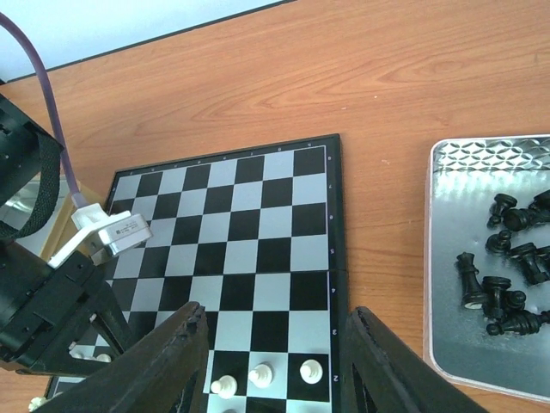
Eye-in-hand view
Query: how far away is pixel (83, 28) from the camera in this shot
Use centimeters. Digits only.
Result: 60.9
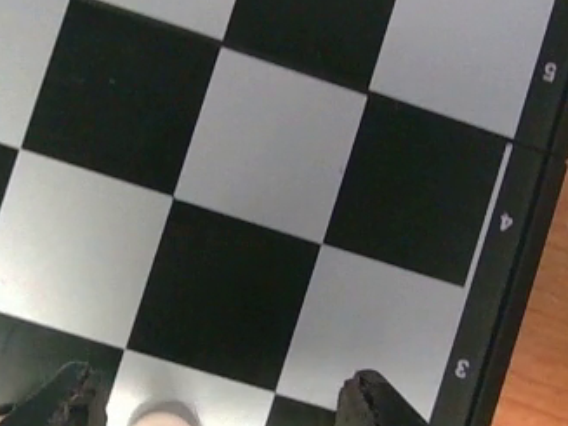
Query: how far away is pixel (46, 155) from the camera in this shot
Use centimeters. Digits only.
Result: 13.0
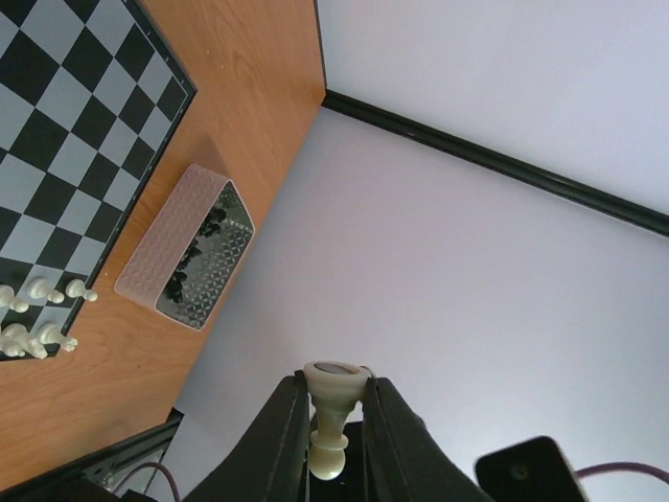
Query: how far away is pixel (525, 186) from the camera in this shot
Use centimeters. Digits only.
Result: 85.5
